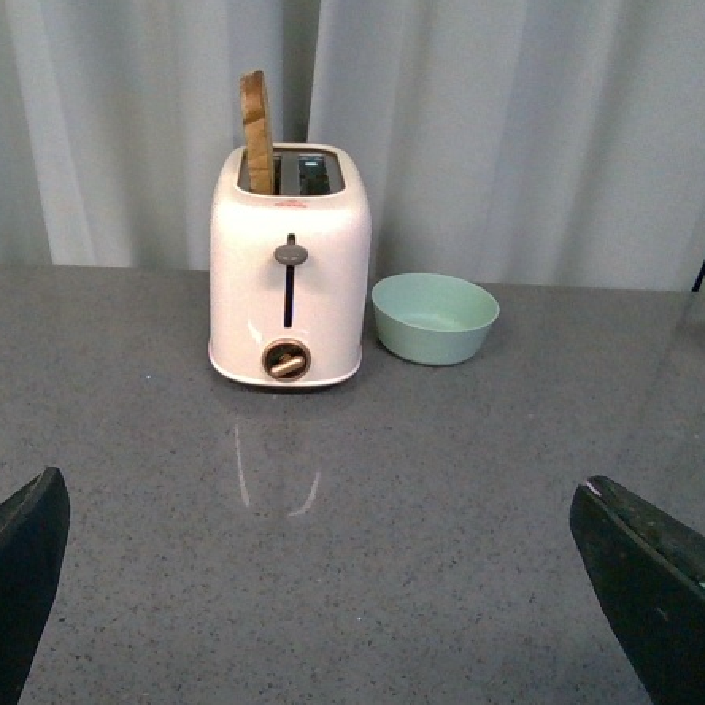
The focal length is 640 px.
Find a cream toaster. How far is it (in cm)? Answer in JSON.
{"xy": [288, 250], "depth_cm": 45.2}
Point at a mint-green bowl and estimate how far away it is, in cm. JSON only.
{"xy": [443, 335], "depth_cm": 56.2}
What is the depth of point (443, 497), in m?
0.445
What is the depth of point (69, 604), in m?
0.365
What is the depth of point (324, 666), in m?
0.335
